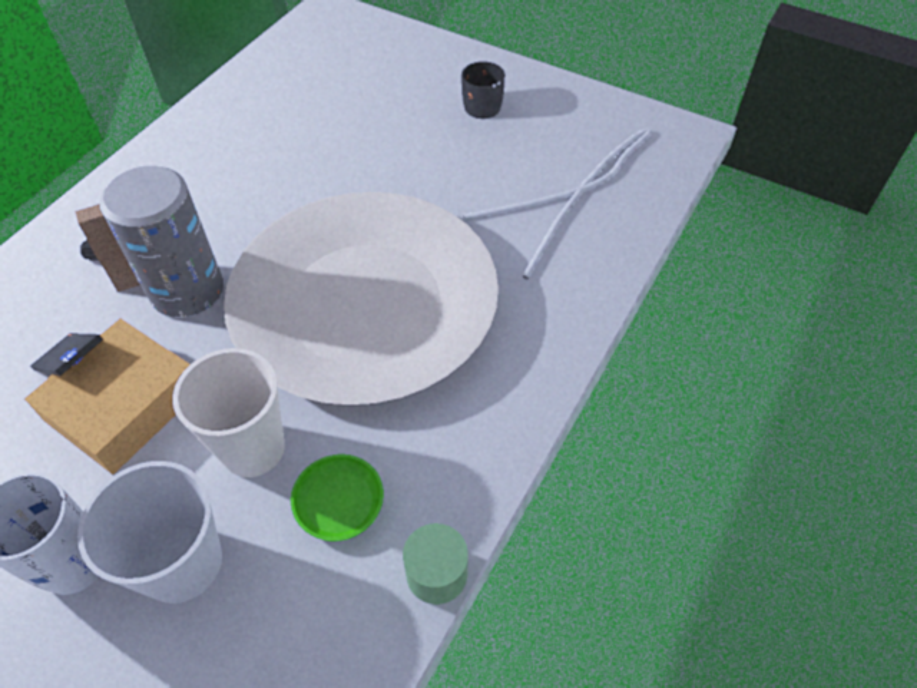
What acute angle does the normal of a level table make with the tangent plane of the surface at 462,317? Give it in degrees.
66°

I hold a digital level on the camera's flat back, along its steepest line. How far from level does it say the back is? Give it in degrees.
35°

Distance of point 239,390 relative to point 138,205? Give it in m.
0.160 meters

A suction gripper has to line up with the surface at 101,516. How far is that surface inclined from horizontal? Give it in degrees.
81°

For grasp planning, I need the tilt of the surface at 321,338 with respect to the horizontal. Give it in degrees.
0°

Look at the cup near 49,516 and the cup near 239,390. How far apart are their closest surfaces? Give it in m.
0.082 meters

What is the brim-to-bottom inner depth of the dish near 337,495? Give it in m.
0.010 meters

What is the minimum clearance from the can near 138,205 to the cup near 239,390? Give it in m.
0.110 meters

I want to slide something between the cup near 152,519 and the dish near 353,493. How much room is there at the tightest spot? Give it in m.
0.053 meters

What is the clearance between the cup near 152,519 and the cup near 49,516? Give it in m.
0.008 meters

